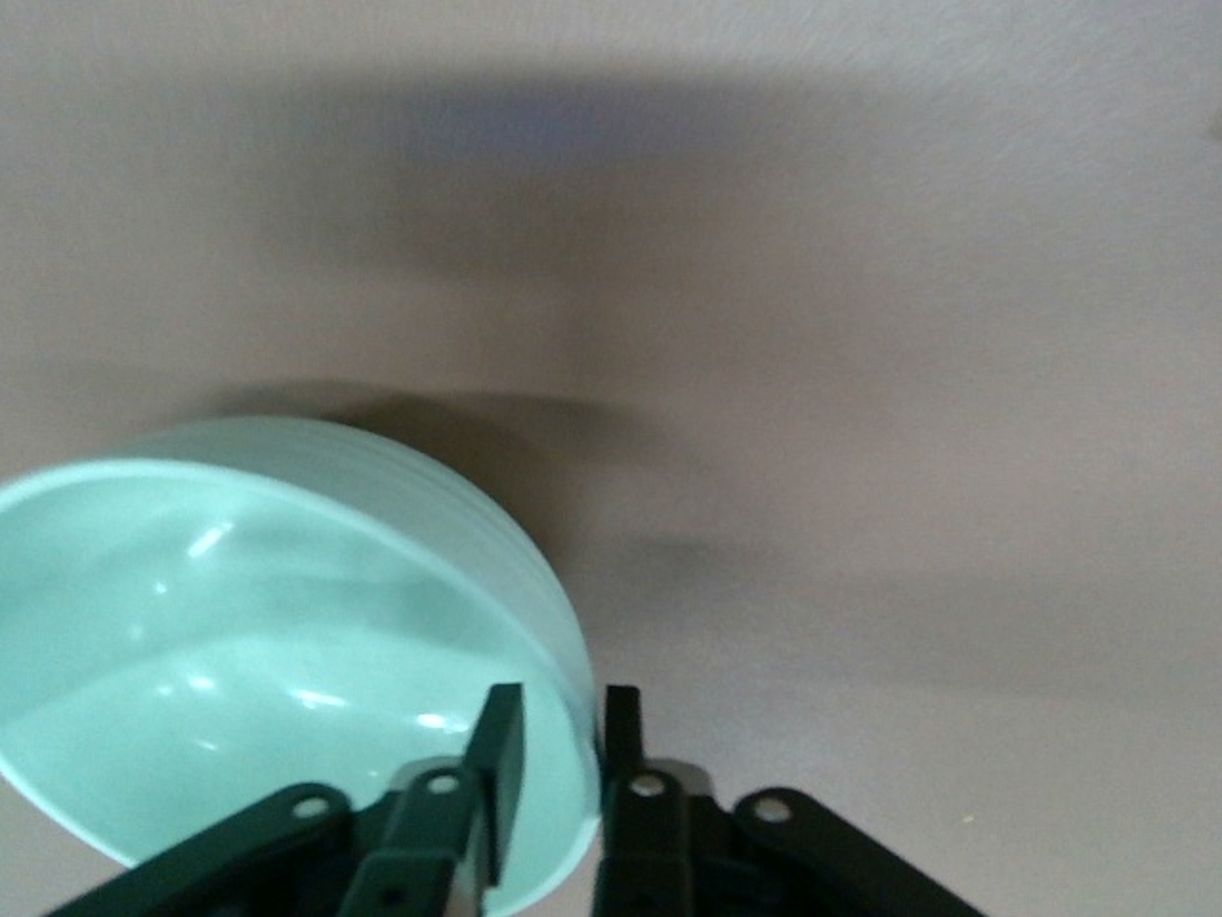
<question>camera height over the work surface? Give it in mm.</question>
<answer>149 mm</answer>
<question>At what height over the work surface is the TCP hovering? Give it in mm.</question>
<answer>37 mm</answer>
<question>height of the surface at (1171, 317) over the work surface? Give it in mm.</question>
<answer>0 mm</answer>
